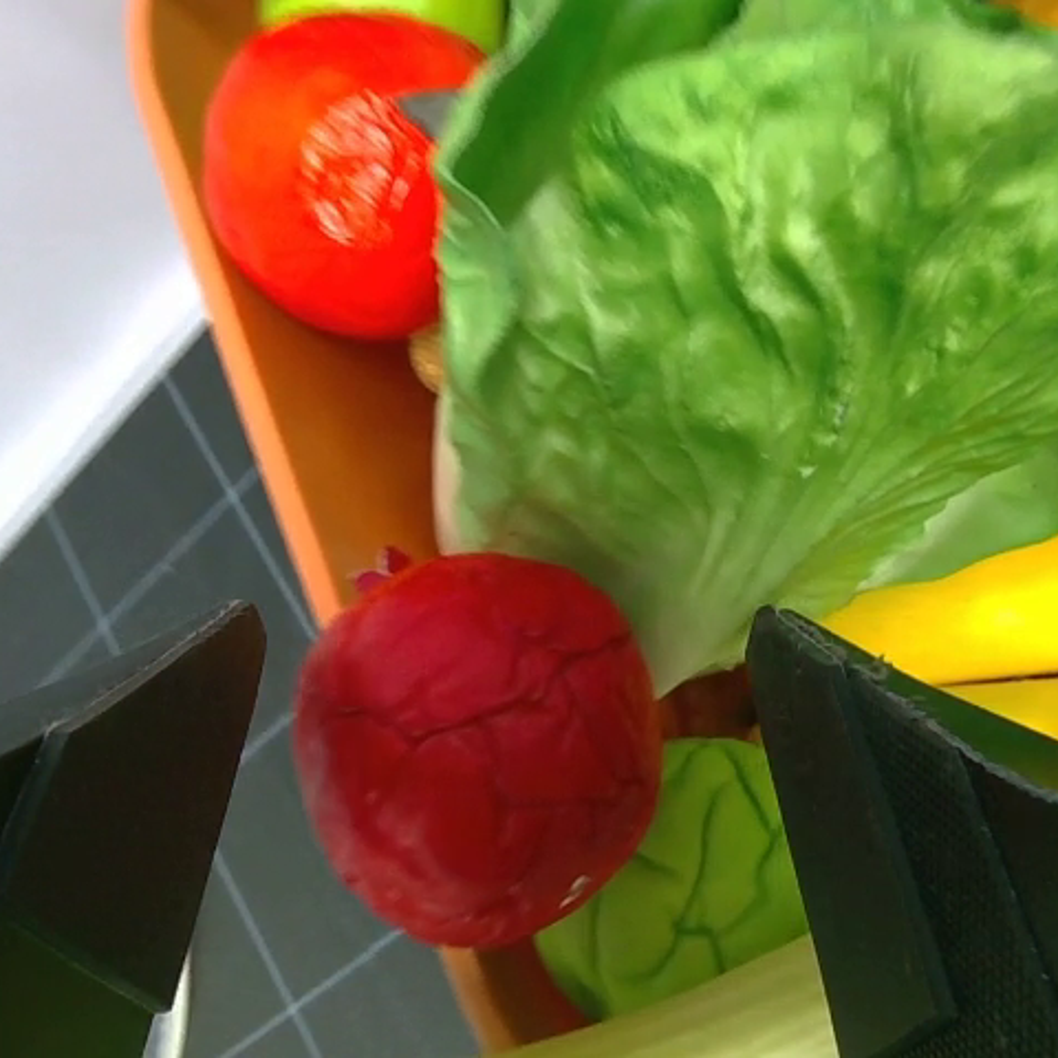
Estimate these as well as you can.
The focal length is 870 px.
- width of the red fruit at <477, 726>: 61 mm.
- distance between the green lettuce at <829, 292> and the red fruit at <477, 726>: 79 mm.
